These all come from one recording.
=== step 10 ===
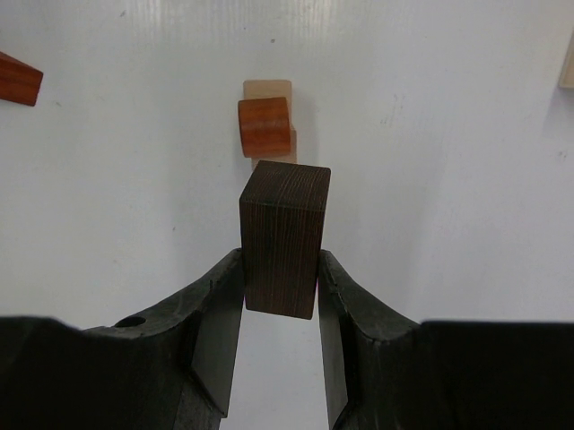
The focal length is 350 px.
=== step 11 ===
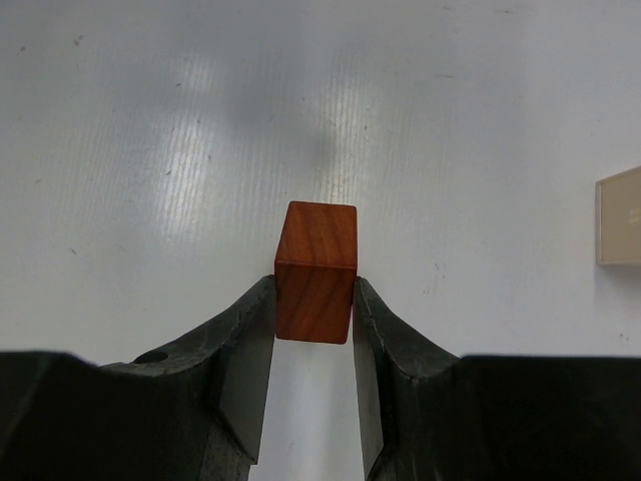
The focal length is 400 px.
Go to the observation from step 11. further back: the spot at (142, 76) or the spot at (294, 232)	spot at (142, 76)
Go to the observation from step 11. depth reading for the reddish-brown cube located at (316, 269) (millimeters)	139
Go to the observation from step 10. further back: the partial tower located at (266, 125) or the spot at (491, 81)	spot at (491, 81)
